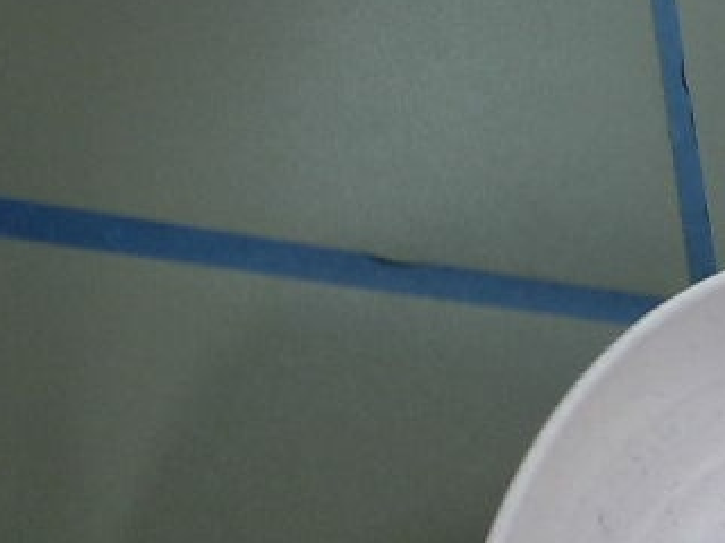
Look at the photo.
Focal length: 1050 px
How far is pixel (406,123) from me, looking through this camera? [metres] 0.302 metres
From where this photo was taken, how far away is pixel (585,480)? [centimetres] 19.7 centimetres
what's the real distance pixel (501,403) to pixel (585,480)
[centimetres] 7.9 centimetres
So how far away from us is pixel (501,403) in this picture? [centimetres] 27.6 centimetres
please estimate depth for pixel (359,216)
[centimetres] 28.5 centimetres
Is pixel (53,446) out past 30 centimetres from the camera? nope
